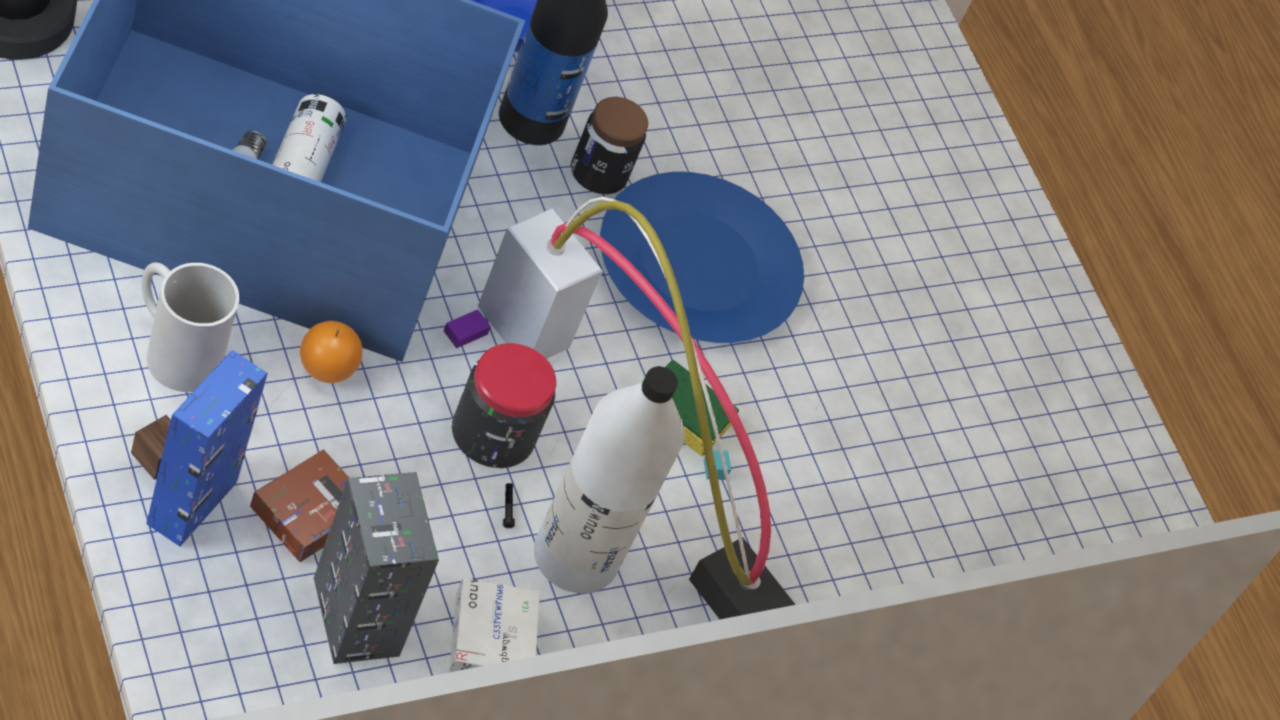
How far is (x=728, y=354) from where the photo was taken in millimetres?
2874

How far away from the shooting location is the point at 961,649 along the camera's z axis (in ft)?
9.073

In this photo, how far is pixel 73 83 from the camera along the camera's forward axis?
104.46 inches

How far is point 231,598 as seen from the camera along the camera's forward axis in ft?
8.350

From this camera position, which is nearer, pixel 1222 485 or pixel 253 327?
pixel 253 327

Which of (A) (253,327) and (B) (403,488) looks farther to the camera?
(A) (253,327)

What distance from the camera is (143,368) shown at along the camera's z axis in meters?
2.665

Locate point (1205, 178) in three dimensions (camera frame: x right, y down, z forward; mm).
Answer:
(937, -301, 4476)

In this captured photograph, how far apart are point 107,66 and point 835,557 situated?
915 millimetres

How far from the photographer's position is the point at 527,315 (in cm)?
274.5

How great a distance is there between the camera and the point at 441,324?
2794mm

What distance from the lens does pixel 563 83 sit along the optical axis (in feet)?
9.473

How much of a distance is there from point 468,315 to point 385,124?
10.48 inches

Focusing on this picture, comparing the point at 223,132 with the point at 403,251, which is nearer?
the point at 403,251

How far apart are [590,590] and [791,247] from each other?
517 millimetres

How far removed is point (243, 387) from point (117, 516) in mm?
214

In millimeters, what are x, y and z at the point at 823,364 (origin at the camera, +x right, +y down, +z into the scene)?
(197, 5, 2901)
